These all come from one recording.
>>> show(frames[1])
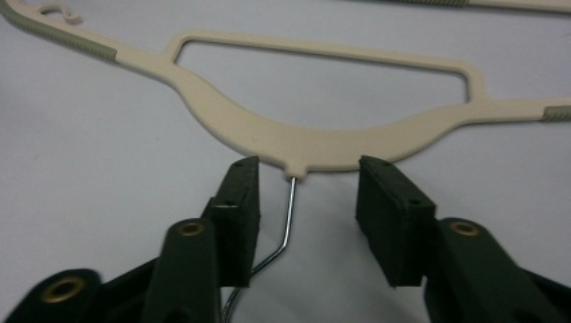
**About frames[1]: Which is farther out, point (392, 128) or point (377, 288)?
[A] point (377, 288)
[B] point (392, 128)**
[B] point (392, 128)

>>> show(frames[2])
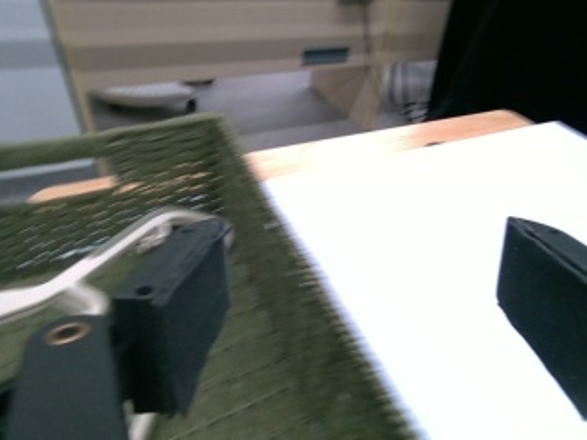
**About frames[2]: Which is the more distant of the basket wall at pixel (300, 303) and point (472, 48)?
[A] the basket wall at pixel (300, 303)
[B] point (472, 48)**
[B] point (472, 48)

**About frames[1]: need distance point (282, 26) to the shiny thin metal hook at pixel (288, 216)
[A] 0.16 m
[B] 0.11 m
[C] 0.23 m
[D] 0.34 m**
[B] 0.11 m

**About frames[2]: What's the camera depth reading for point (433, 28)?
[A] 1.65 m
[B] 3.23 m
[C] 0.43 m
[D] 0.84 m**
[A] 1.65 m

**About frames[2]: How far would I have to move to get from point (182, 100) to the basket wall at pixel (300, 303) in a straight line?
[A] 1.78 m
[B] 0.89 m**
[A] 1.78 m

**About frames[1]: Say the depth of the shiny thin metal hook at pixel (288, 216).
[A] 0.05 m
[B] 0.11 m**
[B] 0.11 m

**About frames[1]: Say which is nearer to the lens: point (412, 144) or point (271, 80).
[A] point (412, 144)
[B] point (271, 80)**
[A] point (412, 144)

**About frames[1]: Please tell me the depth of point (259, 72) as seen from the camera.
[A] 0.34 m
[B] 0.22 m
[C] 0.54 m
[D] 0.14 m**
[D] 0.14 m

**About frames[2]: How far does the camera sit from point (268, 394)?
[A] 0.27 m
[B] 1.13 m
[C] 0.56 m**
[A] 0.27 m

